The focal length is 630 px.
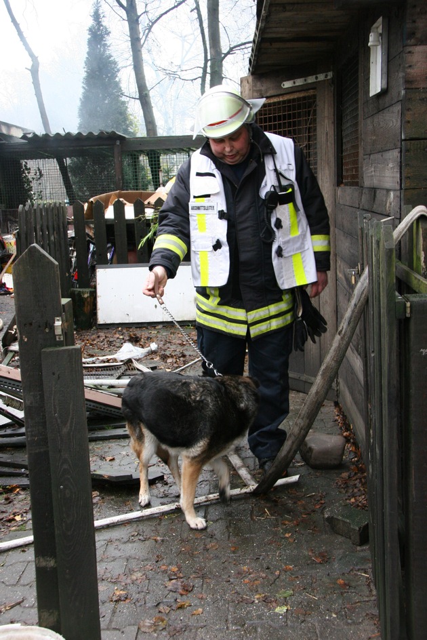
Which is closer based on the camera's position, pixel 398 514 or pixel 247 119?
pixel 398 514

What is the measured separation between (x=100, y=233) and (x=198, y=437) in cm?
710

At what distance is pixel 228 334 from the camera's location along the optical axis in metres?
4.14

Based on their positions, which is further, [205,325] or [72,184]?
[72,184]

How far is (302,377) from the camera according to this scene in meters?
6.23

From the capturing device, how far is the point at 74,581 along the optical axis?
7.68ft

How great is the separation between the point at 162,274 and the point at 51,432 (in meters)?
1.66

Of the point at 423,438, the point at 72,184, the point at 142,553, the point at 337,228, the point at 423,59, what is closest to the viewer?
the point at 423,438

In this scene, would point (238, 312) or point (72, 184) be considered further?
point (72, 184)

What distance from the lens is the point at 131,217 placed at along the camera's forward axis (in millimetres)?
11055

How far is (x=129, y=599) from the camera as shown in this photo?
3.06 metres

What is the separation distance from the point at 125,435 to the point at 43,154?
16.5 metres

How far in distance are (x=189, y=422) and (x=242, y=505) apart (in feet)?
2.41

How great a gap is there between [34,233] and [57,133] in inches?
335

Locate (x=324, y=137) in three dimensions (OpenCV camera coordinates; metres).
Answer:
(0.99, -1.63, 5.64)

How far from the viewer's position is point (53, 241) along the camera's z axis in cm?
985

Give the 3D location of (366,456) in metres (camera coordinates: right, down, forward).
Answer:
(0.81, 0.73, 3.37)

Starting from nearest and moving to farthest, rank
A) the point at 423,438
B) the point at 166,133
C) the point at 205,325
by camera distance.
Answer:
the point at 423,438 → the point at 205,325 → the point at 166,133

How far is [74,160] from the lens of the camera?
69.0 ft

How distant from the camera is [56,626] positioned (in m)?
2.43

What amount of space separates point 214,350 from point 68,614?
7.13ft

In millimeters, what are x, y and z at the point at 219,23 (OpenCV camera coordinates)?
(246, -11344, 24203)

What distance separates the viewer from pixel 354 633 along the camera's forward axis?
108 inches
